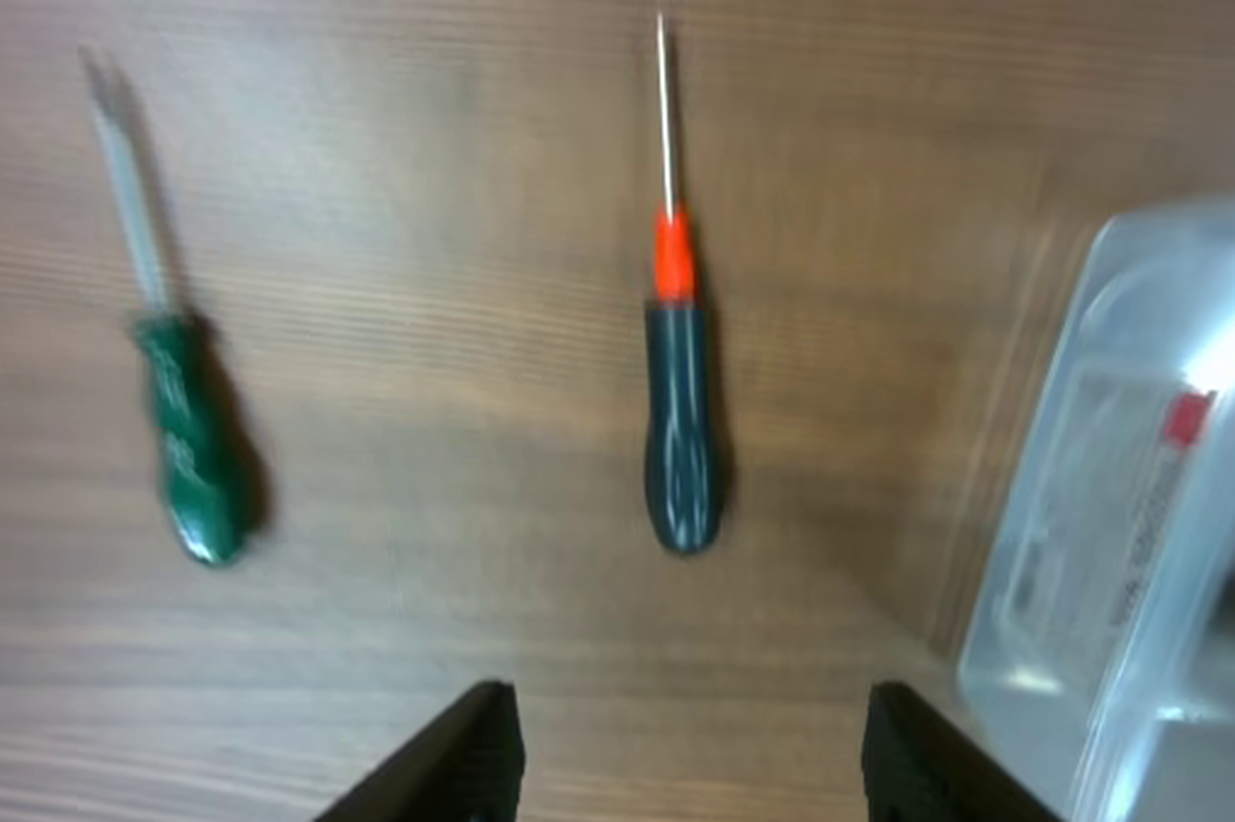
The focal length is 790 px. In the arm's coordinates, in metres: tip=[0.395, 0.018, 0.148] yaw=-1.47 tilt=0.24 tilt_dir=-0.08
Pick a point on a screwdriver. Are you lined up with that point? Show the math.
Screwdriver: at (680, 440)
Spot straight below the gripper: (677, 451)
Error right in the image ≈ 0.001 m
Error up in the image ≈ 0.004 m
Image right, in the arm's axes = (cos(yaw), sin(yaw)) = (cos(-1.47), sin(-1.47)) = (0.101, -0.995)
Image up, in the arm's axes = (-sin(yaw), cos(yaw)) = (0.995, 0.101)
Move = error right × image right + error up × image up = 0.001 × (0.101, -0.995) + 0.004 × (0.995, 0.101) = (0.004, -0.001) m
Target = tip + move = (0.395, 0.018) + (0.004, -0.001) = (0.399, 0.017) m
Length of the move = √(0.004² + (-0.001)²) = 0.004 m
Lined up (within 0.02 m)? 0.004 < 0.02, so yes
